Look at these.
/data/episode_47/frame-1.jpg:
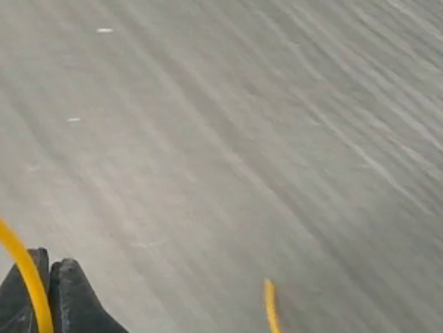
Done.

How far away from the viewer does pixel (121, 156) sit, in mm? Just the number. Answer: 290
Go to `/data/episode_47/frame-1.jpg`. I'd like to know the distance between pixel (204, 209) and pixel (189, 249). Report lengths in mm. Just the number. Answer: 18
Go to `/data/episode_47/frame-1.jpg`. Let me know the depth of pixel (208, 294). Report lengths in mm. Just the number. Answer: 268
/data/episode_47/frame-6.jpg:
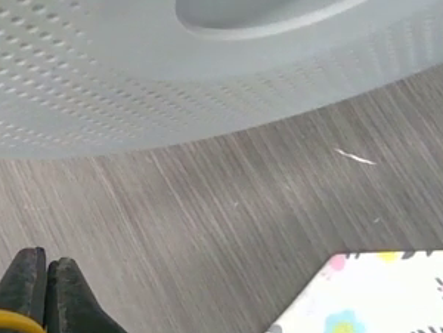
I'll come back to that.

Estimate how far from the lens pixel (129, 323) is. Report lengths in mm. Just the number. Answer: 405
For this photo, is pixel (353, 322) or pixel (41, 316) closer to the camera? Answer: pixel (41, 316)
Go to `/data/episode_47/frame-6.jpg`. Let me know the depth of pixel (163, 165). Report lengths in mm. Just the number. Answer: 432
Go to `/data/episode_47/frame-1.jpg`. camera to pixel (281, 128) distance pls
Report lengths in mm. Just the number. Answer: 278
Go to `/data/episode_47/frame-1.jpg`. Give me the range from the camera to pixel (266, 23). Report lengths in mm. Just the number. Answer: 290
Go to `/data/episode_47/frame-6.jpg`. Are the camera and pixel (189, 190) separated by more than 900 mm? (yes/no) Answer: no
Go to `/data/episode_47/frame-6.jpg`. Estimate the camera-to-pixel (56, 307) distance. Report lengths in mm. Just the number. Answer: 105
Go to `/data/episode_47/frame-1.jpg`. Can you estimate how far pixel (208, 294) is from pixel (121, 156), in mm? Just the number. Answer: 73
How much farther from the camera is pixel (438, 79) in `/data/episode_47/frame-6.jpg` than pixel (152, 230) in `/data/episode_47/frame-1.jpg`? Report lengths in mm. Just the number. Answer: 176
